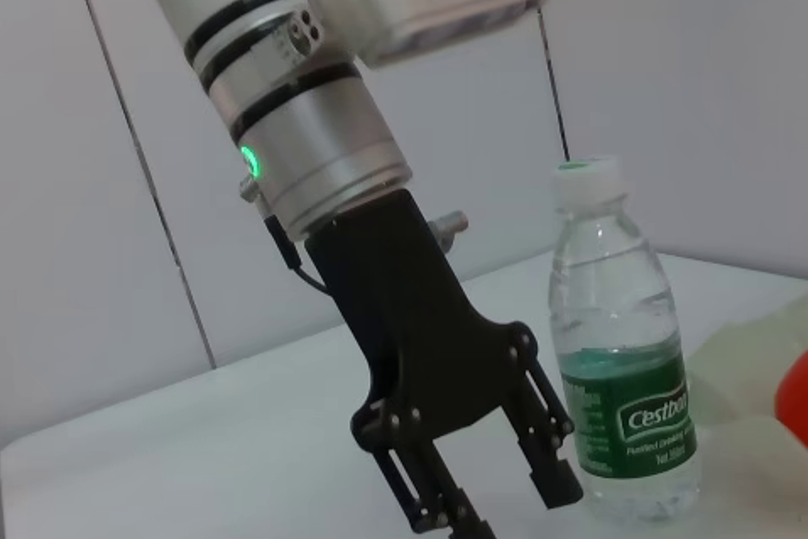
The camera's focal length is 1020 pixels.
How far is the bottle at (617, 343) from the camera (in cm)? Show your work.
Actual span ~ 17.7 cm
Edge pixels: (587, 160), (647, 520)
Span in pixels = sqrt((647 - 587)**2 + (520 - 160)**2) = 365 px
Depth = focal length * actual span / span in pixels = 1020 * 17.7 / 365 = 49.5 cm
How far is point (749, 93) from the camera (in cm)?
79.2
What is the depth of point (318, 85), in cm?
38.3
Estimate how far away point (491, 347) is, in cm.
40.9
